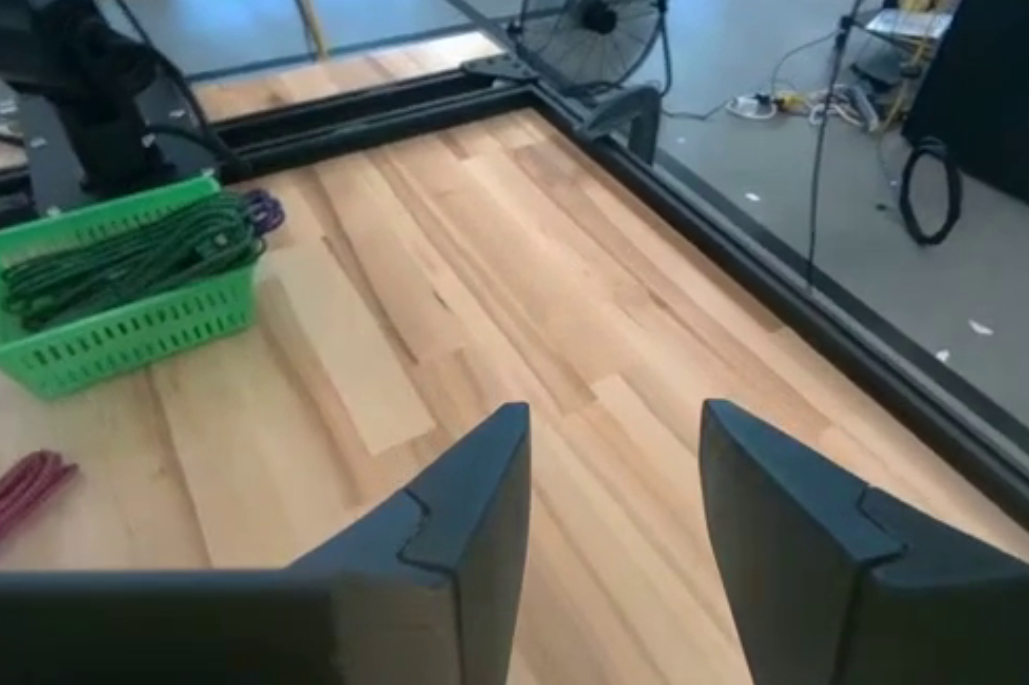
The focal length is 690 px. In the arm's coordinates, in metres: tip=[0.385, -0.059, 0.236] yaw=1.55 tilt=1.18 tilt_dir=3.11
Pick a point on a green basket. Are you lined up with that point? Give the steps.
Green basket: pixel (110, 289)
Going straight down, the gripper lands: below the image
Error right in the image: about -0.267 m
Error up in the image: about 0.234 m
Image right, in the arm's axes = (cos(yaw), sin(yaw)) = (cos(1.55), sin(1.55)) = (0.021, 1.000)
Image up, in the arm's axes = (-sin(yaw), cos(yaw)) = (-1.000, 0.021)
Move = error right * image right + error up * image up = -0.267 * (0.021, 1.000) + 0.234 * (-1.000, 0.021) = (-0.240, -0.262) m
New position = tip + move = (0.385, -0.059) + (-0.240, -0.262) = (0.145, -0.321) m
Distance to move = sqrt((-0.240)^2 + (-0.262)^2) = 0.355 m
Lined up (within 0.02 m)? 0.355 >= 0.02, so no
